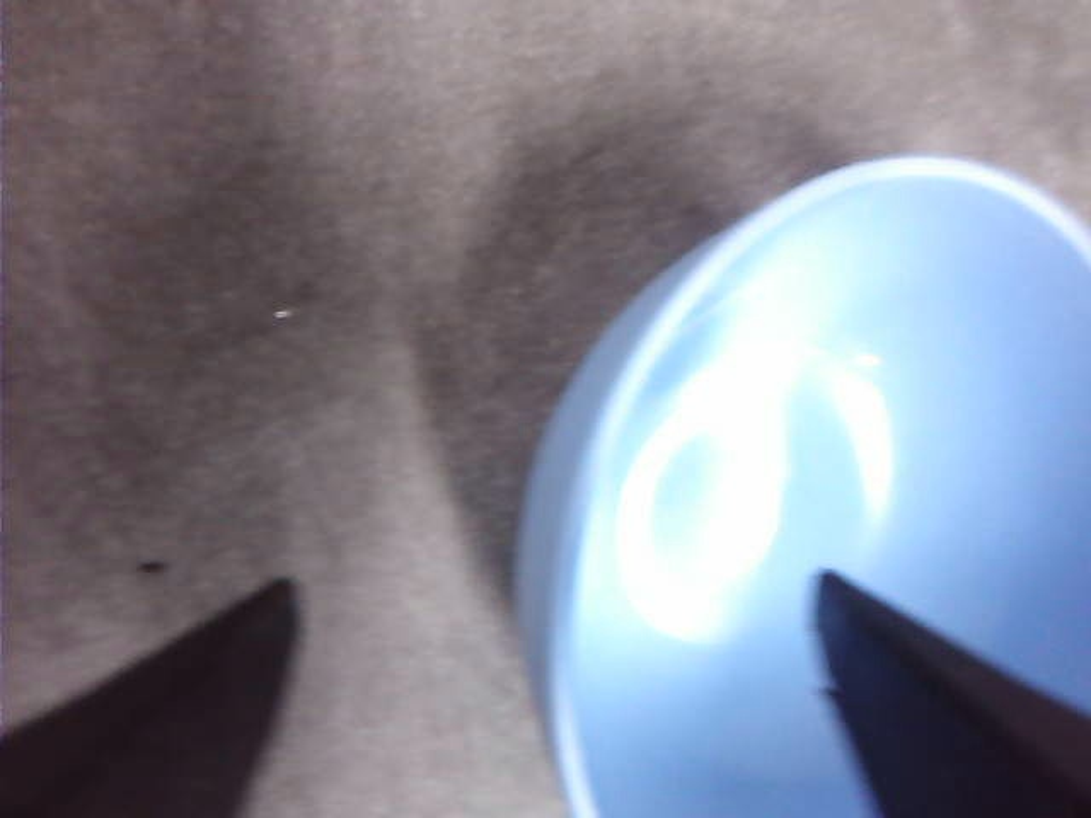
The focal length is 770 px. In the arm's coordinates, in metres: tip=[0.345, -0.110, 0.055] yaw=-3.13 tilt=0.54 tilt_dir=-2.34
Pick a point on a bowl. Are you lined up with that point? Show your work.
Bowl: pixel (887, 377)
Where the gripper would land: (498, 561)
Gap right in the image ≈ 0.085 m
Gap up in the image ≈ 0.037 m
Image right, in the arm's axes = (cos(yaw), sin(yaw)) = (cos(-3.13), sin(-3.13)) = (-1.000, -0.012)
Image up, in the arm's axes = (-sin(yaw), cos(yaw)) = (0.012, -1.000)
Move = gap right · image right + gap up · image up = 0.085 · (-1.000, -0.012) + 0.037 · (0.012, -1.000) = (-0.085, -0.038) m
New position = tip + move = (0.345, -0.110) + (-0.085, -0.038) = (0.260, -0.148) m
Length of the move = √((-0.085)² + (-0.038)²) = 0.093 m
Lined up (within 0.02 m)? 0.093 ≥ 0.02, so no
